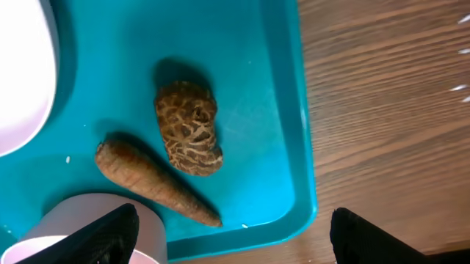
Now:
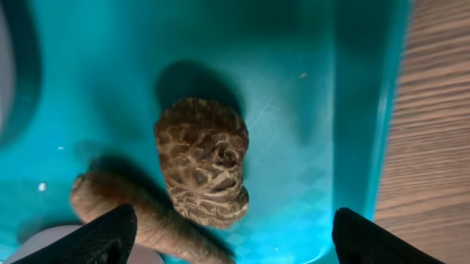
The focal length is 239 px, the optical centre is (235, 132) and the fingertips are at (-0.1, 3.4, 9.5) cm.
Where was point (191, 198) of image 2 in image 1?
[180, 148]
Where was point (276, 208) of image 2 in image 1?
[244, 166]
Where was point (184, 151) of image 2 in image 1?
[174, 112]
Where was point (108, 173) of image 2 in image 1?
[120, 141]
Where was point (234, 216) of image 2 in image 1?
[212, 165]
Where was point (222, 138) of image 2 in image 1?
[198, 103]
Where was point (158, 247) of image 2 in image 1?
[159, 197]
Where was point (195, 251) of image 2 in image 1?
[187, 203]
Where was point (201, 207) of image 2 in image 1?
[188, 157]
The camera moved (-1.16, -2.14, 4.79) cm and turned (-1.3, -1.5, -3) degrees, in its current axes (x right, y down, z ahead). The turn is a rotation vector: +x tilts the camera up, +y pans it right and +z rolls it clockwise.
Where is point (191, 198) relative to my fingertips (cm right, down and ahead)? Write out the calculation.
Same point in image 1: (180, 148)
Lens distortion: small
Corrected for the turn = (180, 148) rotated by (1.3, 1.5, 3) degrees = (186, 140)
Shift in y = 140 - 198 = -58 px
Pixels from centre = 140 - 132 = 8 px
Depth = (focal length × move down - pixels from centre × move ahead) / shift = (239 × (-2.14) - 8 × 4.79) / (-58) = (-511.46 - 38.32) / (-58) = -549.78 / (-58) = 9.5 cm
Right of the camera = (x - centre x) × depth / focal length = (191 - 235) × 9.5 / 239 = -1.7 cm
Down from the camera = (y - centre y) × depth / focal length = (198 - 132) × 9.5 / 239 = 2.6 cm
From the fingertips = (right, down, depth) - fingertips = (-1.7, 2.6, 9.5) - (-0.1, 3.4, 9.5) = (-1.6, -0.8, 0.0) cm
Is that point where the fingertips would close? yes
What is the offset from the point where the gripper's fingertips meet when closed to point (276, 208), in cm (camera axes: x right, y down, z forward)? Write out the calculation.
Same point in image 1: (244, 166)
Lens distortion: small
Corrected for the turn = (244, 166) rotated by (1.3, 1.5, 3) degrees = (249, 161)
Shift in y = 161 - 208 = -47 px
Pixels from centre = 161 - 132 = 29 px
Depth = (focal length × move down - pixels from centre × move ahead) / shift = (239 × (-2.14) - 29 × 4.79) / (-47) = (-511.46 - 138.91) / (-47) = -650.37 / (-47) = 13.8 cm
Right of the camera = (x - centre x) × depth / focal length = (276 - 235) × 13.8 / 239 = 2.4 cm
Down from the camera = (y - centre y) × depth / focal length = (208 - 132) × 13.8 / 239 = 4.4 cm
From the fingertips = (right, down, depth) - fingertips = (2.4, 4.4, 13.8) - (-0.1, 3.4, 9.5) = (2.5, 1.0, 4.3) cm
Is that point where the fingertips would close? no
